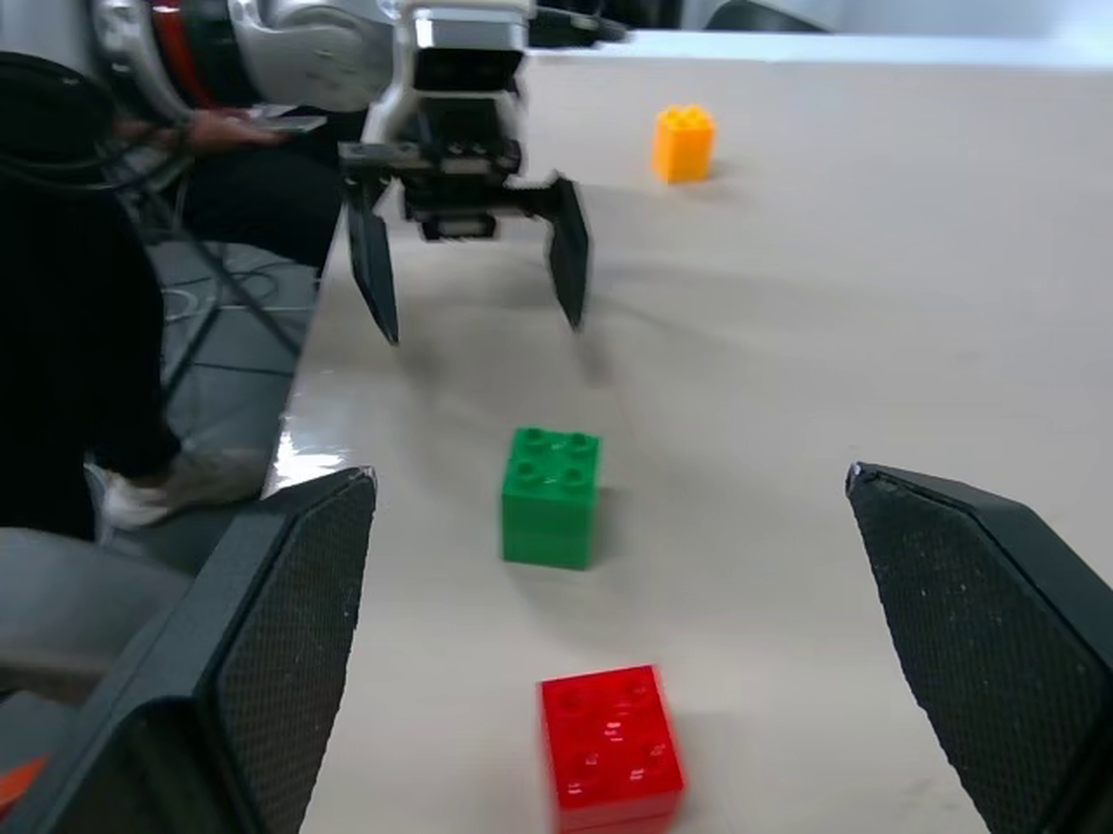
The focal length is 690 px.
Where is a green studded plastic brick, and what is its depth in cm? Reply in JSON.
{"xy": [552, 496], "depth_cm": 21.4}
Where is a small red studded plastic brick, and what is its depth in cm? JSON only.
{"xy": [606, 746], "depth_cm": 15.8}
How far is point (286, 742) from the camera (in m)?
0.07
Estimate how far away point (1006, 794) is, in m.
0.07
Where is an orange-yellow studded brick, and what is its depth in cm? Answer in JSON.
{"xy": [686, 145], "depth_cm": 45.1}
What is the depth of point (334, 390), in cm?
30.3
